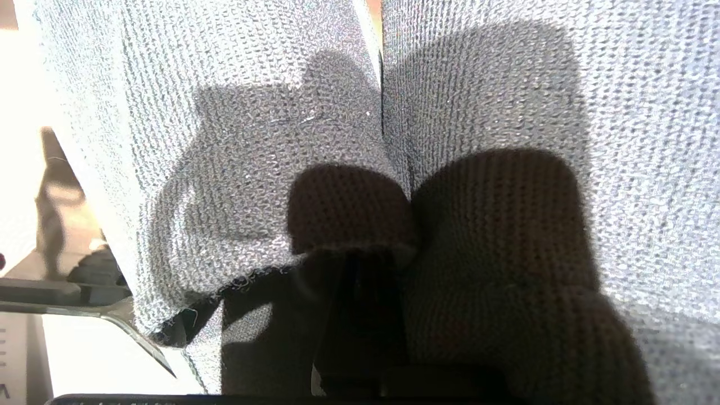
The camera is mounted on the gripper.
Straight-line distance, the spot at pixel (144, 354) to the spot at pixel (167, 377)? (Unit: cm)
2.7

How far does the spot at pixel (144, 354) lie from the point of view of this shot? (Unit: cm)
30.3

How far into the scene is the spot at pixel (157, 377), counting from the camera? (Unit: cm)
30.6

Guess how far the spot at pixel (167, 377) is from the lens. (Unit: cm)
30.7

